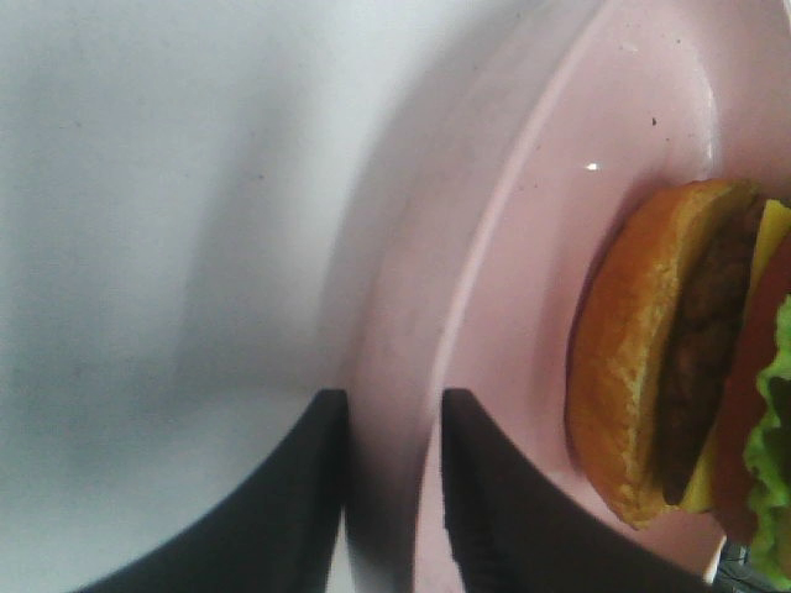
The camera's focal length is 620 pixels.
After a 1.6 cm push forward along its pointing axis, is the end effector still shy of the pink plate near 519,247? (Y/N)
Y.
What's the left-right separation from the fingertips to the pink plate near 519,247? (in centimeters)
Maybe 3.0 cm right.
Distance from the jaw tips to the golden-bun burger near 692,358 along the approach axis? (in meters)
0.025 m from the fingertips.
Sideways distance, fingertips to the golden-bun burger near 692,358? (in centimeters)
Roughly 6.9 cm right for the golden-bun burger near 692,358.
